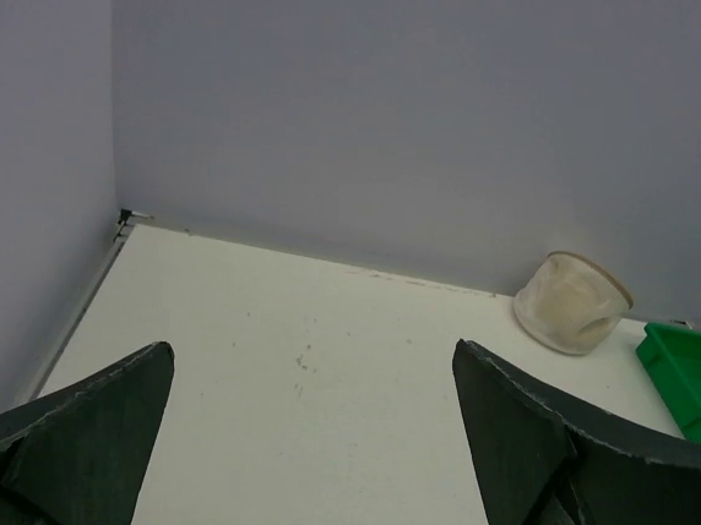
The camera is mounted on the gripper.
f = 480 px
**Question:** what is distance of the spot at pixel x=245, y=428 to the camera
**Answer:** 57.1 cm.

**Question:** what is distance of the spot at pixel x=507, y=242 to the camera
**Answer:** 87.4 cm.

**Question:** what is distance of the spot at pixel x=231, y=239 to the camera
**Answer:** 86.7 cm.

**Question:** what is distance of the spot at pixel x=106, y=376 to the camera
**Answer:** 10.7 cm.

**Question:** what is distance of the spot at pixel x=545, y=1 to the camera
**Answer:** 62.6 cm.

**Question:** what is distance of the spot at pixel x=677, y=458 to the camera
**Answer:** 6.1 cm.

